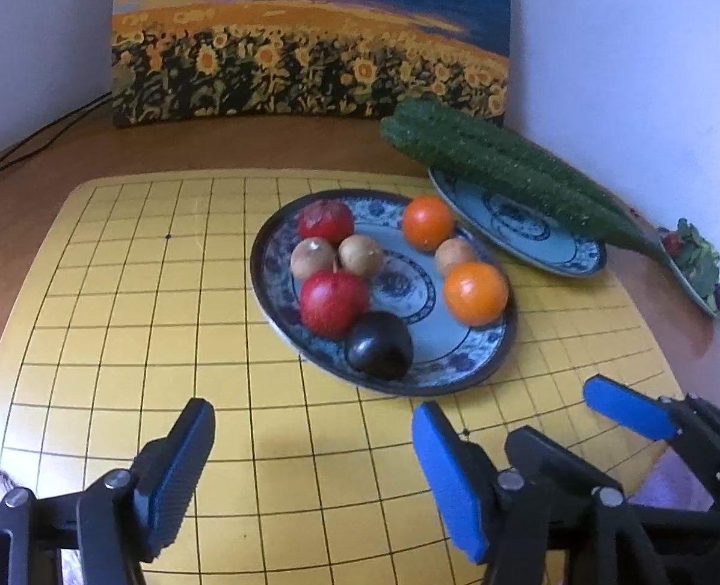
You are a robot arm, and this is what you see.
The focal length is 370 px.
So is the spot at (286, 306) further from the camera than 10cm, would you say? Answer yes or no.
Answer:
Yes.
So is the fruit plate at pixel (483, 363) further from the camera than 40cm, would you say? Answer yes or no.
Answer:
No.
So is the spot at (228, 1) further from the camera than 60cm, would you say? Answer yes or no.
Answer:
No.
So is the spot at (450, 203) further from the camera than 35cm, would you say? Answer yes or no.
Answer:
No.
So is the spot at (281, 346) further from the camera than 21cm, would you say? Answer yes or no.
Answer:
No.
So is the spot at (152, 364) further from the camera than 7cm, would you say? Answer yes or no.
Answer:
Yes.
